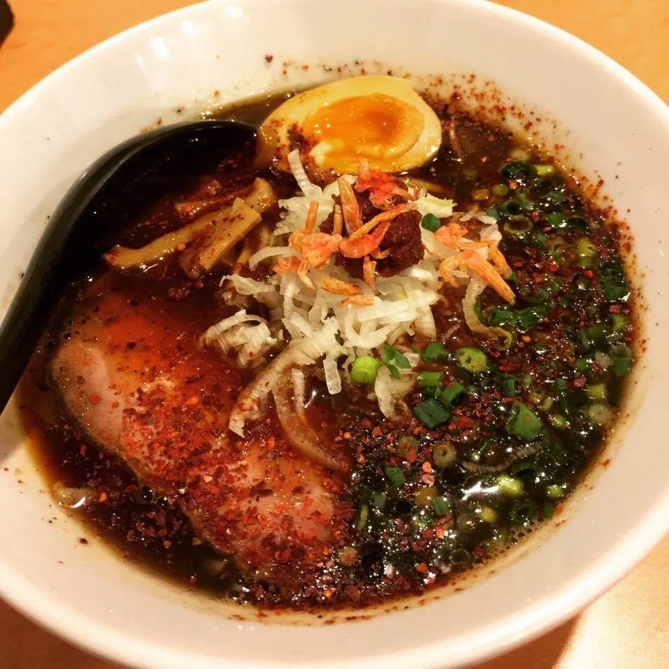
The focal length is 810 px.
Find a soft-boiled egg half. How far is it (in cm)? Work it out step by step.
Pixel: (357, 126)
Edges: (262, 126), (440, 125)
Apparent span = √((440 - 262)² + (126 - 125)²) = 178 px
True span ≈ 5.7 cm
Distance = focal length × true span / apparent span = 810 × 5.7 / 178 = 25.9 cm
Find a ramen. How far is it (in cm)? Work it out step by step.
Pixel: (340, 352)
Edges: (51, 470), (616, 240)
Apparent span = √((616 - 51)² + (470 - 240)²) = 610 px
True span ≈ 16.5 cm
Distance = focal length × true span / apparent span = 810 × 16.5 / 610 = 21.9 cm
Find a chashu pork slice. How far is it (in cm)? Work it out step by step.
Pixel: (190, 431)
Edges: (75, 307), (318, 560)
Apparent span = √((318 - 75)² + (560 - 307)²) = 351 px
True span ≈ 9.3 cm
Distance = focal length × true span / apparent span = 810 × 9.3 / 351 = 21.5 cm
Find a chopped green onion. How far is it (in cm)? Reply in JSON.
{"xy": [431, 413], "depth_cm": 21.0}
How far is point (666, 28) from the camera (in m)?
0.299
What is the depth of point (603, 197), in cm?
23.7
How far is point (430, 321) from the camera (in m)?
0.222
